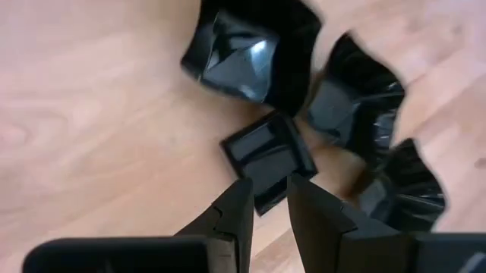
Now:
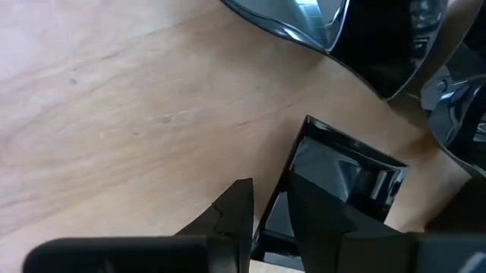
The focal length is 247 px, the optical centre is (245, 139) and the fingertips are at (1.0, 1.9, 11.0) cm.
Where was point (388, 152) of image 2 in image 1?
[307, 148]
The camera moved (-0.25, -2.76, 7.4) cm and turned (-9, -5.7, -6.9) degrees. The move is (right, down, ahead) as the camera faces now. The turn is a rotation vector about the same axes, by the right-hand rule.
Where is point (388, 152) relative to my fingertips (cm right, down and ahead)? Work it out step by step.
Match in image 1: (307, 148)
Lens distortion: small
With the camera's turn undone = (307, 148) rotated by (9, 5.7, 6.9) degrees = (335, 118)
Shift in x = 335 - 388 = -53 px
Pixels from centre = 335 - 245 = 90 px
Depth = (focal length * move right - pixels from centre * move ahead) / shift = (247 * (-0.25) - 90 * 7.4) / (-53) = (-61.75 - 666) / (-53) = -727.75 / (-53) = 13.7 cm
Right of the camera = (x - centre x) * depth / focal length = (388 - 245) * 13.7 / 247 = 7.9 cm
Down from the camera = (y - centre y) * depth / focal length = (152 - 139) * 13.7 / 247 = 0.7 cm
From the fingertips = (right, down, depth) - fingertips = (7.9, 0.7, 13.7) - (1.0, 1.9, 11.0) = (6.9, -1.2, 2.7) cm
Between the fingers? no
